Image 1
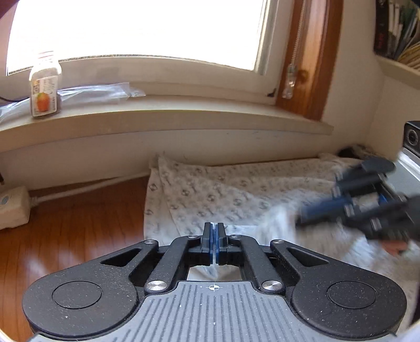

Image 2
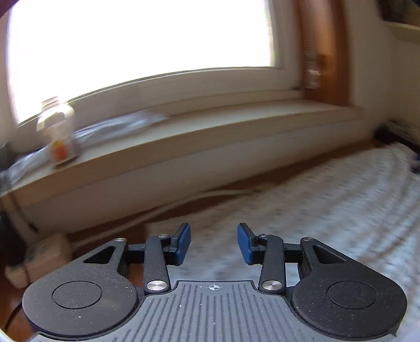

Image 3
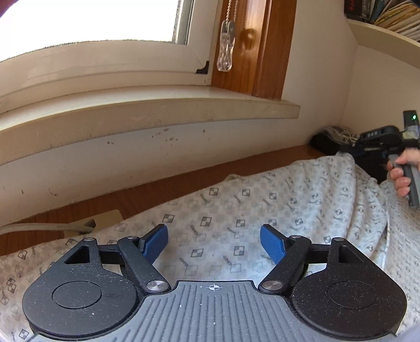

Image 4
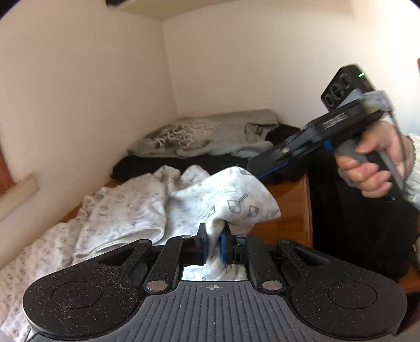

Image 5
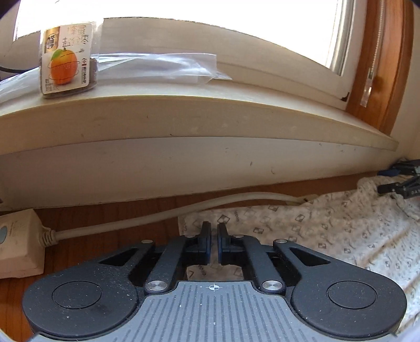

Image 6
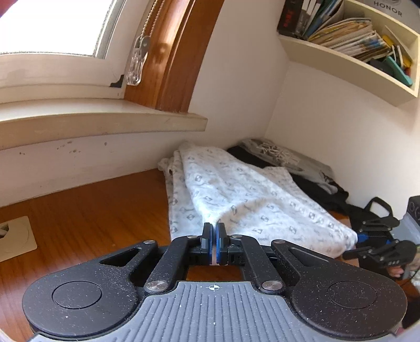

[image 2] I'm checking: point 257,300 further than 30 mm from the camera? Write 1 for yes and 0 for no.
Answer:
1
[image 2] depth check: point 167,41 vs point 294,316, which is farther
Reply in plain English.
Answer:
That's point 167,41.
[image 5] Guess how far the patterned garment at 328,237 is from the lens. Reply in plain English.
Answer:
About 178 mm from the camera.
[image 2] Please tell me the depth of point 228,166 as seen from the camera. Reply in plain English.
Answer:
Close to 326 mm.
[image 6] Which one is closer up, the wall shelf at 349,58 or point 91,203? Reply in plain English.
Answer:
Closer: point 91,203
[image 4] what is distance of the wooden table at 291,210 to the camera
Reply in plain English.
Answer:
Close to 255 mm.
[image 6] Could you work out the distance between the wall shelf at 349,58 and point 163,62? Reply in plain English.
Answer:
It's about 582 mm.
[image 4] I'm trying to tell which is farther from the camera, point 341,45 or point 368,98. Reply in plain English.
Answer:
Point 341,45 is the more distant one.
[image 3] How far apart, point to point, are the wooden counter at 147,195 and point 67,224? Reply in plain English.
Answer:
About 103 mm apart.
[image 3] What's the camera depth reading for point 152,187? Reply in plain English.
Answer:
Maybe 243 mm.
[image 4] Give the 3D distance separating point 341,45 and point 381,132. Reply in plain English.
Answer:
Somewhere around 453 mm.
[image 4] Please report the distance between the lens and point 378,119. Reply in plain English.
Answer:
I'd estimate 175 mm.
